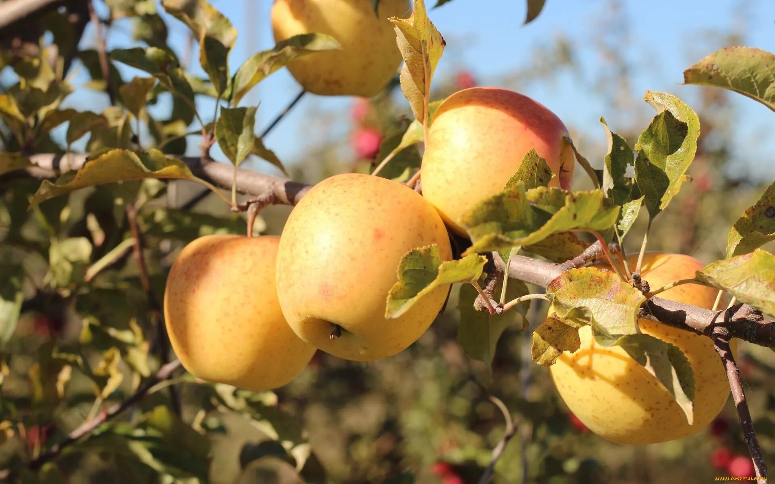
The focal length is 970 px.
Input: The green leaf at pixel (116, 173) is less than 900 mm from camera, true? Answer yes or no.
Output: Yes
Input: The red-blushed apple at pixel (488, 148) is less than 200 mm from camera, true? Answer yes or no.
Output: No
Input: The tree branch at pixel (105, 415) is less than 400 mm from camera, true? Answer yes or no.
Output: No
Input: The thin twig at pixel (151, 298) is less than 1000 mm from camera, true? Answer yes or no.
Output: Yes
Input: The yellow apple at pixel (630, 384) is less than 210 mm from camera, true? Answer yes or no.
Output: No
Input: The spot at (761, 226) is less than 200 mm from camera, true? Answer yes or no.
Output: No
